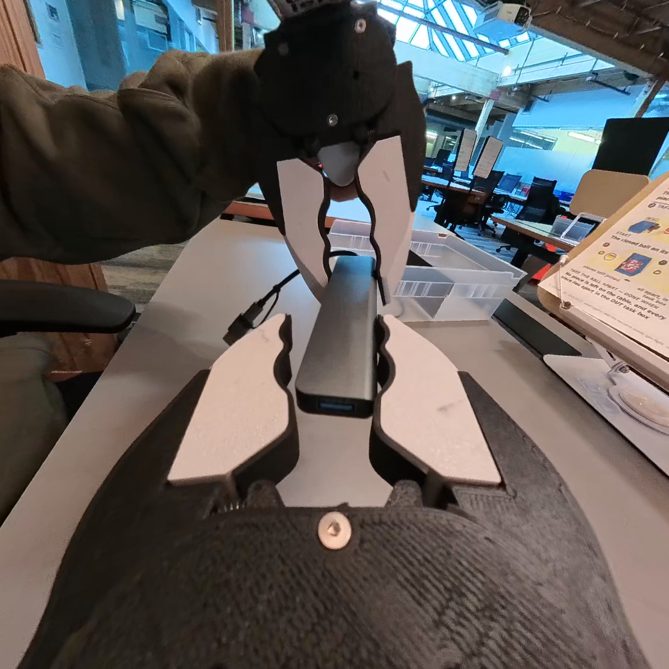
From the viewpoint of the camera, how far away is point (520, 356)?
44.7cm

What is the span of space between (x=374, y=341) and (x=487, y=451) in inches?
2.34

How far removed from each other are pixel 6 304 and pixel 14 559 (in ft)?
1.03

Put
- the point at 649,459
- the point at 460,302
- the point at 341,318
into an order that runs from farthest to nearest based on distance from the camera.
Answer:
the point at 460,302
the point at 649,459
the point at 341,318

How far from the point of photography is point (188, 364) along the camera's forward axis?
298mm

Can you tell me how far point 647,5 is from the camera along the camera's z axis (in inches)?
160.56

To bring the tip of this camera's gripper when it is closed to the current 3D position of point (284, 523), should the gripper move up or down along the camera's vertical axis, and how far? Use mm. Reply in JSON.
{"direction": "down", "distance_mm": 42}

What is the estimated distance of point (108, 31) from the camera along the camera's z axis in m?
3.68

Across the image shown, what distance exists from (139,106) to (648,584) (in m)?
0.50

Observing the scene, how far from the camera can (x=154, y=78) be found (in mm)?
194

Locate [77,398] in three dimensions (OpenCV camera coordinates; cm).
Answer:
(-27.1, 6.7, 29.6)

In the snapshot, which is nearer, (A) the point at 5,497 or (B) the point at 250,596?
(B) the point at 250,596

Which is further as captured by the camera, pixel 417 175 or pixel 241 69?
pixel 241 69

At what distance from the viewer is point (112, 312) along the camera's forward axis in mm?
373

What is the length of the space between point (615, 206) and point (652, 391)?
1651mm

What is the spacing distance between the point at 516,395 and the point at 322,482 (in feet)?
0.93

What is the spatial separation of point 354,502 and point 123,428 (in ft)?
0.64

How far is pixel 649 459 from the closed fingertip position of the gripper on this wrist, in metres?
0.42

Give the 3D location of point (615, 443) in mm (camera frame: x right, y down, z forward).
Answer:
(327, 126, 326)

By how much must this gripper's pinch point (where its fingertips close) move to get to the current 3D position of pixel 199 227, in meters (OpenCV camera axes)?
(-0.135, -0.099, 0.136)

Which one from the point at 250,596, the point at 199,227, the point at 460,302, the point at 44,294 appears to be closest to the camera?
the point at 250,596

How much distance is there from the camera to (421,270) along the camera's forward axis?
15.66 inches

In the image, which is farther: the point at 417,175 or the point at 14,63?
the point at 14,63

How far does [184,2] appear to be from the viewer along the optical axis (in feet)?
15.48

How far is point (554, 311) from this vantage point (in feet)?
1.27

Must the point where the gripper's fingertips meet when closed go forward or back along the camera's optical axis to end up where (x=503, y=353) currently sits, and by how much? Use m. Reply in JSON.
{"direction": "forward", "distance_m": 0.299}

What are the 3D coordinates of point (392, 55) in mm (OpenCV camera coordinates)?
(29, -140, 141)
